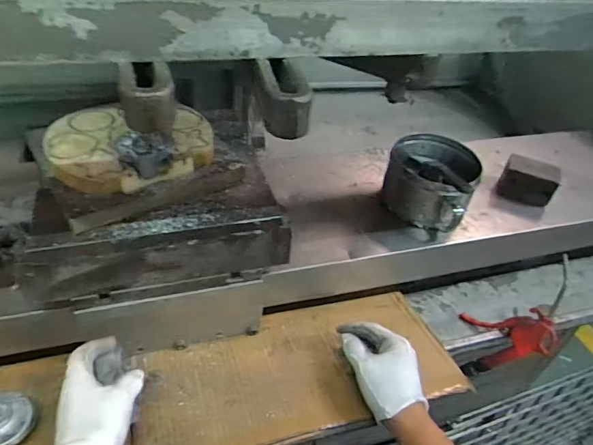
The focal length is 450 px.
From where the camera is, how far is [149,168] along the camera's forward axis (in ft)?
1.529

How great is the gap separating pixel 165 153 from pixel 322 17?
246 millimetres

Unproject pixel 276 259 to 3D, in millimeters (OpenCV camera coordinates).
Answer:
(-24, 44, 544)

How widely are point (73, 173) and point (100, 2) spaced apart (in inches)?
9.13

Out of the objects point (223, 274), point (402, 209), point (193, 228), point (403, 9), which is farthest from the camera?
point (402, 209)

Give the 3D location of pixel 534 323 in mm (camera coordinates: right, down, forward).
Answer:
(345, 146, 651)

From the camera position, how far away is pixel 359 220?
0.732 m

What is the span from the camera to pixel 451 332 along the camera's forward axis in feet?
2.361

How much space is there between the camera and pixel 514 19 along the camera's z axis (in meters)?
0.349

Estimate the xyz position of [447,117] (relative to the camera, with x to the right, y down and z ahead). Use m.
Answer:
(0.405, -0.281, 1.207)

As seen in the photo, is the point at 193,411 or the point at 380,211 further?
the point at 380,211

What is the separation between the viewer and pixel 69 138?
496mm

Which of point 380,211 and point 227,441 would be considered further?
point 380,211

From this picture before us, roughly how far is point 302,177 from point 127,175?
0.372 m

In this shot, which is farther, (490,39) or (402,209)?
(402,209)

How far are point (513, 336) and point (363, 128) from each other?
64.7 cm

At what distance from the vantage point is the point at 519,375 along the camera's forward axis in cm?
107.4

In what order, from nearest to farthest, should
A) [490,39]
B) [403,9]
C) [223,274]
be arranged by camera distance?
[403,9] < [490,39] < [223,274]

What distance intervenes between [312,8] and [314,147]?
925mm

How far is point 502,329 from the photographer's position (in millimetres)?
686

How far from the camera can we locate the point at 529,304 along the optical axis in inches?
30.69

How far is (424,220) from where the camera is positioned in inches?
26.62

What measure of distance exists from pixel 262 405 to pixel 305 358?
91mm
